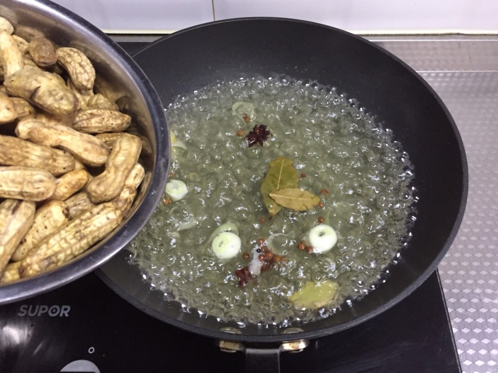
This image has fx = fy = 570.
[request] the non-stick pan interior located at column 349, row 78, width
[reply] roughly 10.5 inches
